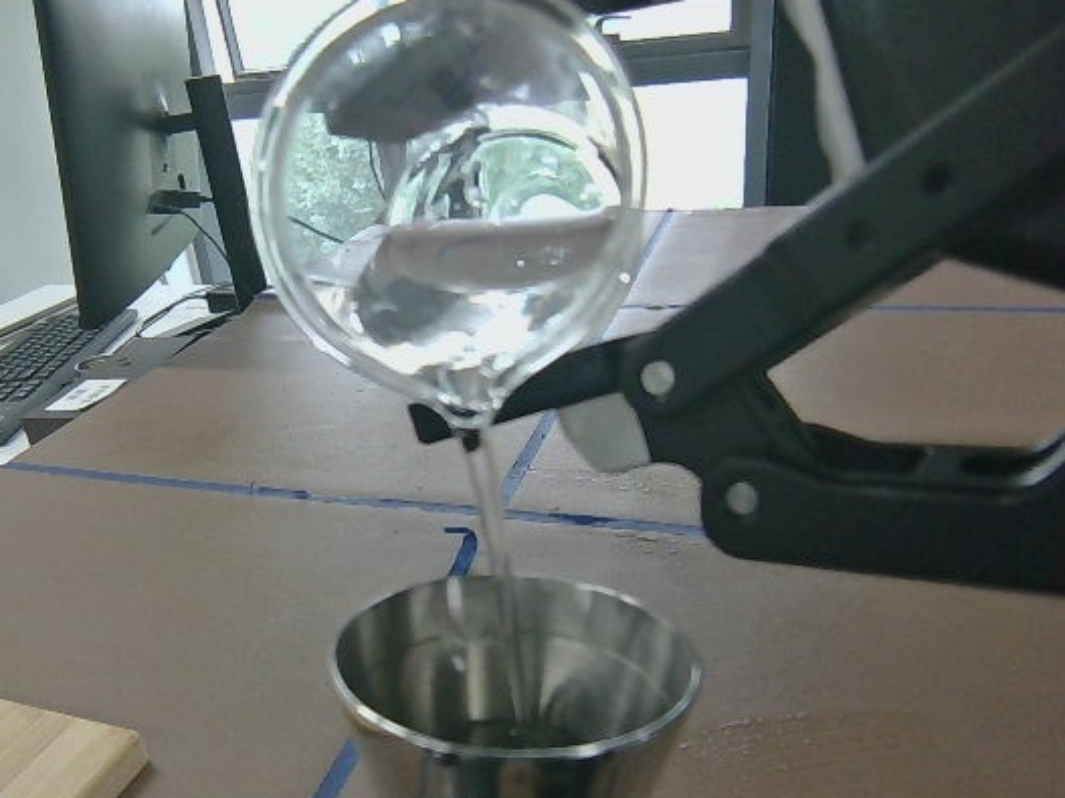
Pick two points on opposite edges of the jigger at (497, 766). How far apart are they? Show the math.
Real size ≈ 4.7 cm
Edge pixels: (364, 766), (661, 766)
Apparent size = 661 - 364 = 297 px
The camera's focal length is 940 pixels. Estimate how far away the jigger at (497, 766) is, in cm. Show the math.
Depth = focal length * real size / apparent size = 940 * 4.7 / 297 = 14.9 cm
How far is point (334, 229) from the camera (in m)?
0.125
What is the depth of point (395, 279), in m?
0.126
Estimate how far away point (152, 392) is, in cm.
83.7
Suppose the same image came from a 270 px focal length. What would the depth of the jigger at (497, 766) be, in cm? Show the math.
Depth = focal length * real size / apparent size = 270 * 4.7 / 297 = 4.3 cm
